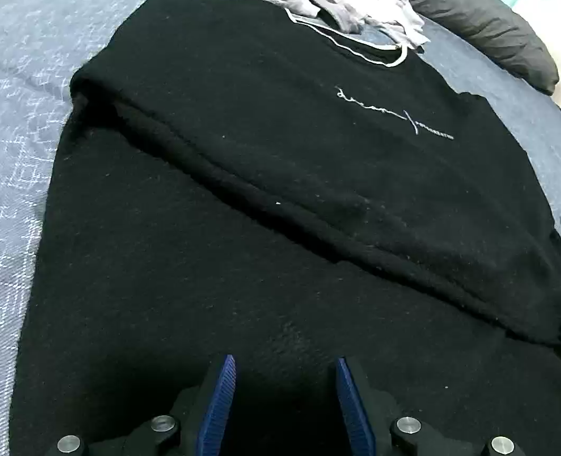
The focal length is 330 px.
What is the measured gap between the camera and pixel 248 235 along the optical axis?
0.470 ft

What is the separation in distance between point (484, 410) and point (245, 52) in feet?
0.911

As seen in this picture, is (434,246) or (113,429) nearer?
(113,429)

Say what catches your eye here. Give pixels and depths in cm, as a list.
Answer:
- black sweatshirt (284,211): 14.7 cm
- white-piped neckline (368,48): 34.9 cm

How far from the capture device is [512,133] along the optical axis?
0.414 meters

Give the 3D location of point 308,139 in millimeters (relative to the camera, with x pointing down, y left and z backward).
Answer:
(-53, -17, -189)

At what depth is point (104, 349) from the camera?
3.87 inches

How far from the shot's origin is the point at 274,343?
12.0 cm

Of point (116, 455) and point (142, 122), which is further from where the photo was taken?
point (142, 122)

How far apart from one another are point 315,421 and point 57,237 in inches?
5.08

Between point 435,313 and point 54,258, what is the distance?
181 millimetres

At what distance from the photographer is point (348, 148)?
199mm

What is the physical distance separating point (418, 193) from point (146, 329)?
171 millimetres

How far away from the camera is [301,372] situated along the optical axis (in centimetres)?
11.6

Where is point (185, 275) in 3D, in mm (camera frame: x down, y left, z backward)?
(18, 38, -125)

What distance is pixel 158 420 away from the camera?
0.233 feet

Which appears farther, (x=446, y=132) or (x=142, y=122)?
(x=446, y=132)

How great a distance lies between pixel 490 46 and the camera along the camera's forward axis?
0.707 metres
